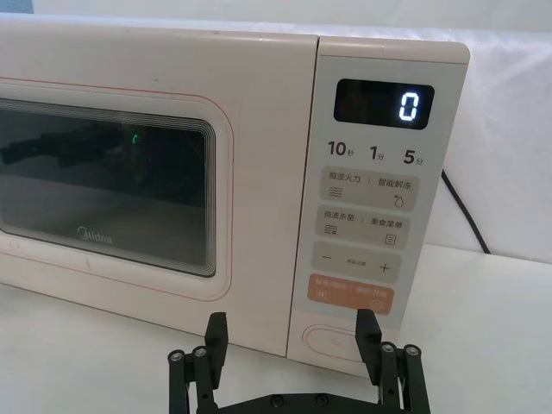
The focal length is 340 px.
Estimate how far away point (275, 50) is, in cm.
19.5
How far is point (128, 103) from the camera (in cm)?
23.2
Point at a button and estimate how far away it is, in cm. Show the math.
Pixel: (382, 190)
Endpoints: (322, 182), (417, 195)
Span in the image = sqrt((417 - 322)**2 + (195 - 182)**2) = 96 px
Actual span ~ 5.7 cm
Depth = focal length * actual span / span in the image = 340 * 5.7 / 96 = 20.2 cm
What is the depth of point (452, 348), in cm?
32.5
